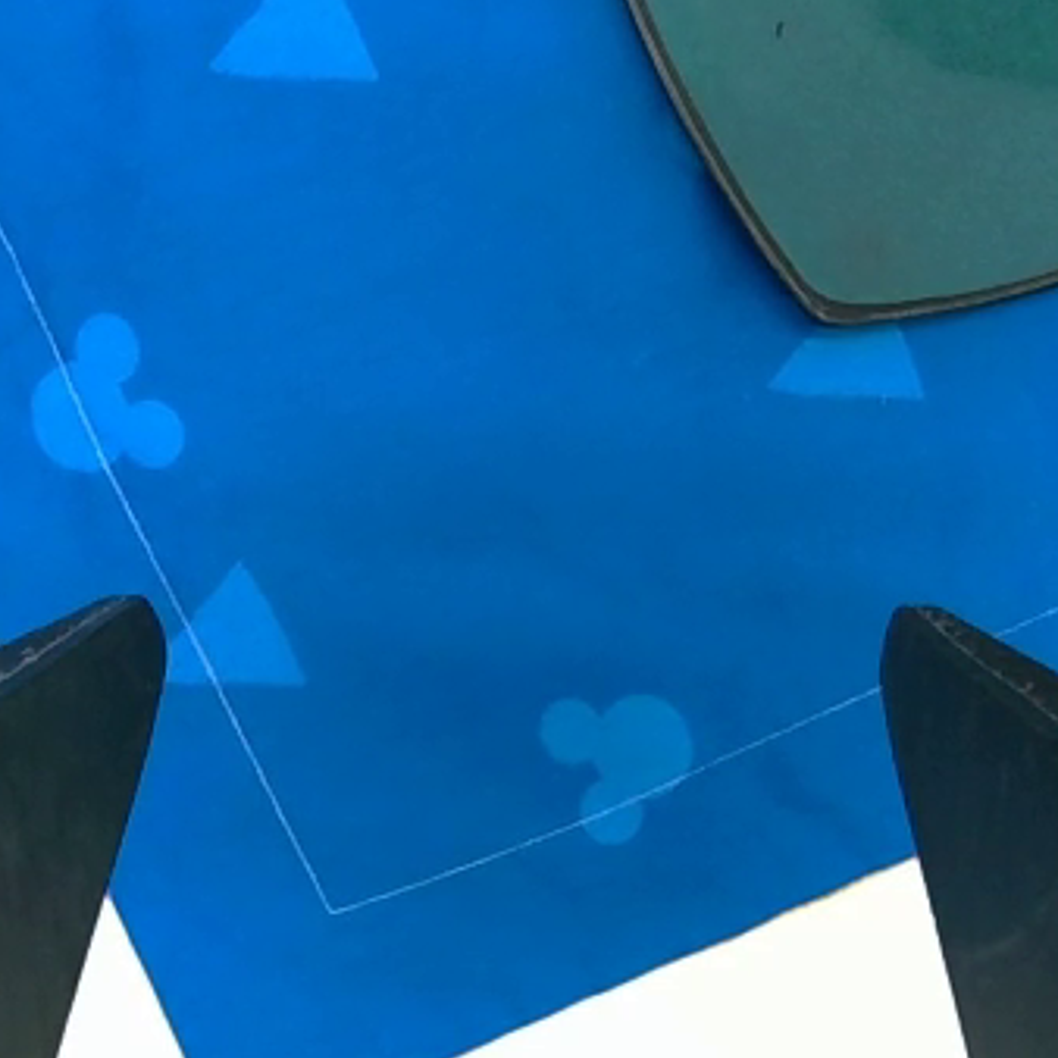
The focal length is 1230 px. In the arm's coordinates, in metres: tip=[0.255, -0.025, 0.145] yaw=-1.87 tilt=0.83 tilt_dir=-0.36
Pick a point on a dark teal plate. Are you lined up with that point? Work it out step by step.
Dark teal plate: at (1050, 4)
Going straight down, the gripper lands at: (506, 534)
Error right in the picture ≈ 0.116 m
Error up in the picture ≈ 0.114 m
Picture right, in the arm's axes = (cos(yaw), sin(yaw)) = (cos(-1.87), sin(-1.87)) = (-0.295, -0.956)
Picture up, in the arm's axes = (-sin(yaw), cos(yaw)) = (0.956, -0.295)
Move = error right * picture right + error up * picture up = 0.116 * (-0.295, -0.956) + 0.114 * (0.956, -0.295) = (0.075, -0.145) m
Target = tip + move = (0.255, -0.025) + (0.075, -0.145) = (0.330, -0.170) m
Distance to move = sqrt(0.075^2 + (-0.145)^2) = 0.163 m
Lined up (within 0.02 m)? 0.163 >= 0.02, so no
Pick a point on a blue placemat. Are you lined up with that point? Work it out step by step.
Blue placemat: at (392, 345)
Going straight down, the gripper lands at: (506, 534)
Error right in the picture ≈ -0.025 m
Error up in the picture ≈ 0.041 m
Picture right, in the arm's axes = (cos(yaw), sin(yaw)) = (cos(-1.87), sin(-1.87)) = (-0.295, -0.956)
Picture up, in the arm's axes = (-sin(yaw), cos(yaw)) = (0.956, -0.295)
Move = error right * picture right + error up * picture up = -0.025 * (-0.295, -0.956) + 0.041 * (0.956, -0.295) = (0.047, 0.012) m
Target = tip + move = (0.255, -0.025) + (0.047, 0.012) = (0.302, -0.013) m
Distance to move = sqrt(0.047^2 + 0.012^2) = 0.049 m
Lined up (within 0.02 m)? 0.049 >= 0.02, so no
